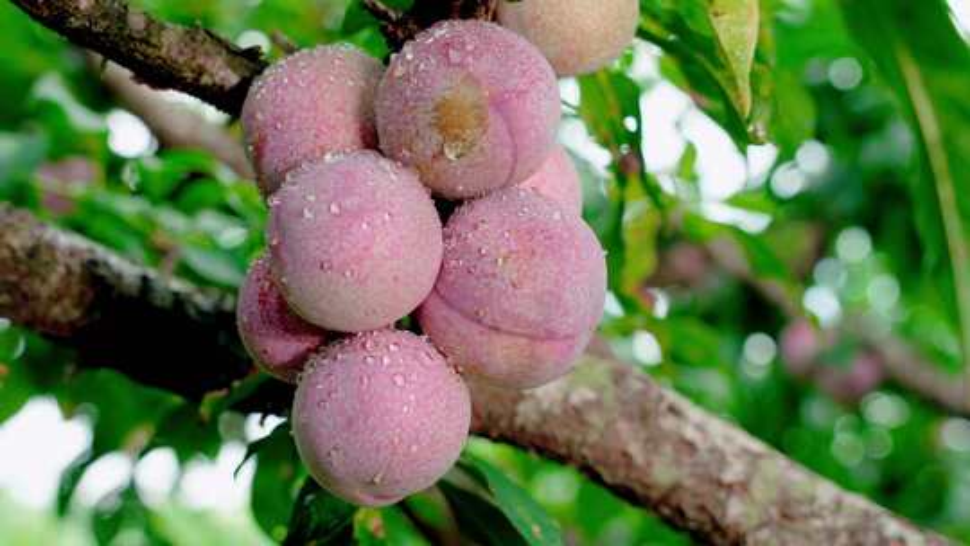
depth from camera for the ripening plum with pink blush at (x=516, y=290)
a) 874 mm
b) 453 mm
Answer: b
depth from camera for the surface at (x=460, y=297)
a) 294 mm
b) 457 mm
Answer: b
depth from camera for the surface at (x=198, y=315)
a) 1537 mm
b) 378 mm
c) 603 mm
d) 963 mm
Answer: c
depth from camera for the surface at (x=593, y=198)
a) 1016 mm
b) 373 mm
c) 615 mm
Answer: c
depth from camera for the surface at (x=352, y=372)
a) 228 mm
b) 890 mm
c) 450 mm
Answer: c
